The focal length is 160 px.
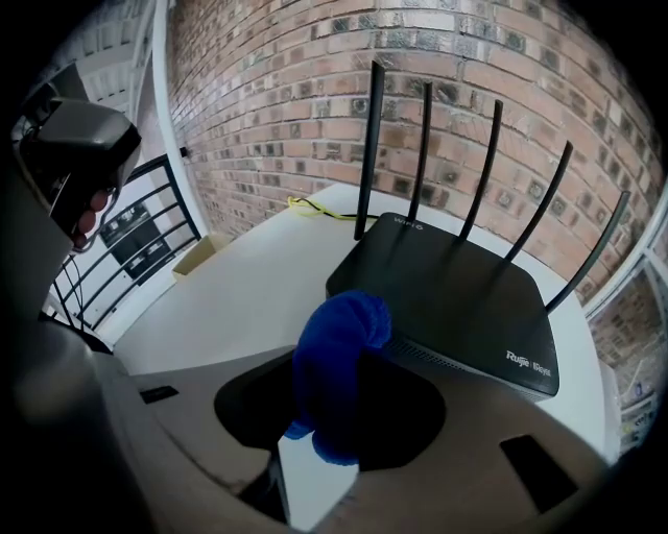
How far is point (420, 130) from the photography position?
0.264 m

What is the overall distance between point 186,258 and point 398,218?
1.414m

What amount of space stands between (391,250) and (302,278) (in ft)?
0.354

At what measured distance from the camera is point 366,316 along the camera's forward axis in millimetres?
97

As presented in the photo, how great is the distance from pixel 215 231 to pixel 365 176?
1.791 m

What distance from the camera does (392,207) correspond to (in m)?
0.344

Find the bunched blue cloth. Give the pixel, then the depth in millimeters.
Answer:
(335, 365), 76 millimeters

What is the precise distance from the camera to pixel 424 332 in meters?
0.097

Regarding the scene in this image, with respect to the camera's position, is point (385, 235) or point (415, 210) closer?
point (385, 235)

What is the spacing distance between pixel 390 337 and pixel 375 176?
423 millimetres

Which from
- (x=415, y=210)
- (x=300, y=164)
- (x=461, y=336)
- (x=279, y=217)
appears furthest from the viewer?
(x=300, y=164)

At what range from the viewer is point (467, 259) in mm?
152

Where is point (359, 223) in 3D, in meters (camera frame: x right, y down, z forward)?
(0.034, -0.055, 0.193)

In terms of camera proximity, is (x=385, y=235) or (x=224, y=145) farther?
(x=224, y=145)

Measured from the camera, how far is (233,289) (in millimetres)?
174

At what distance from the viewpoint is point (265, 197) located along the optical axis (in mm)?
680

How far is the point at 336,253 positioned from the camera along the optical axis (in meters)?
0.220

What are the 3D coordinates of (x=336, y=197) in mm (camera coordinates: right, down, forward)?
(9, -169, 364)
